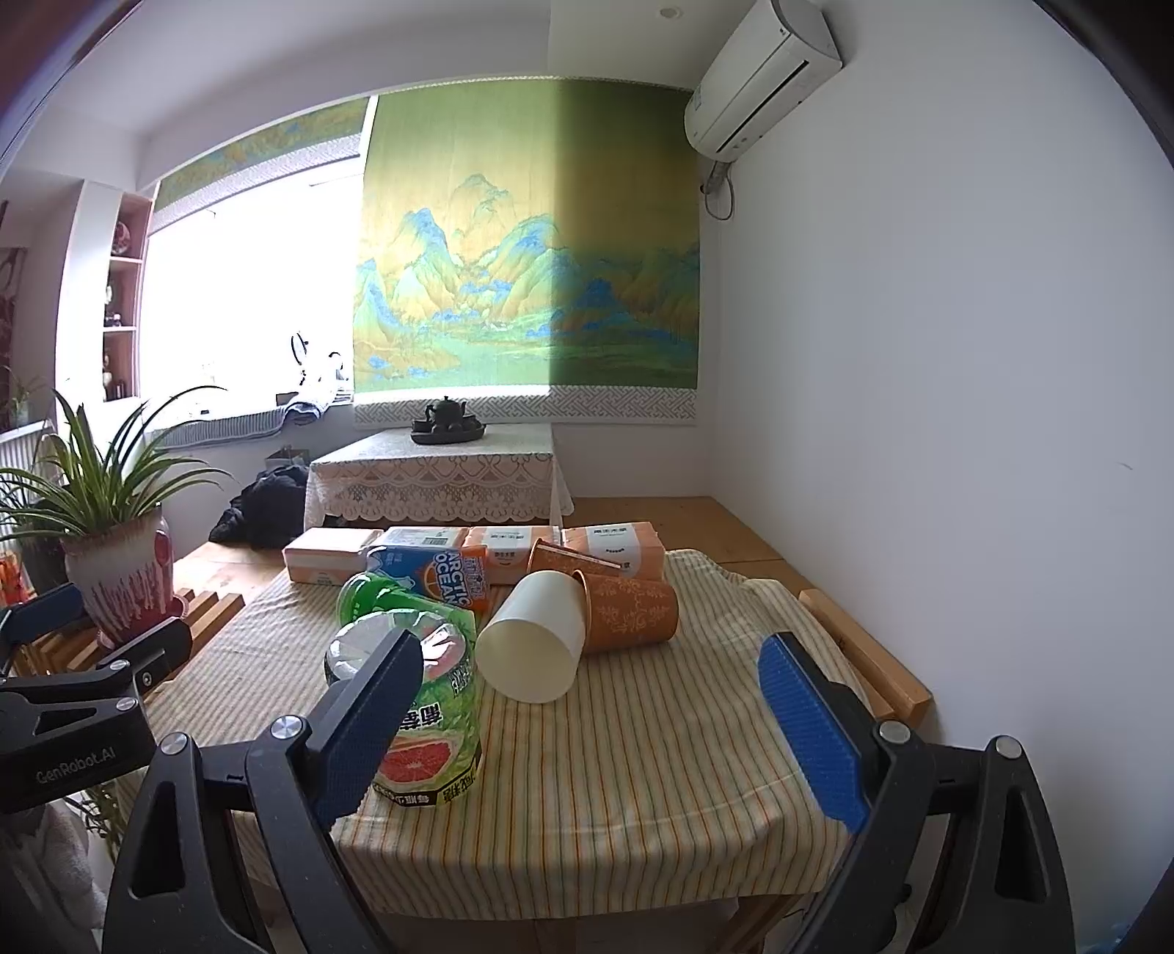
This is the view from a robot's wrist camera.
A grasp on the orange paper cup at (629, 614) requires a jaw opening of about 5.8 cm.
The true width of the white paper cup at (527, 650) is 6.7 cm.
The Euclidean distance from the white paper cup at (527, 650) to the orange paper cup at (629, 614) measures 9.6 cm.
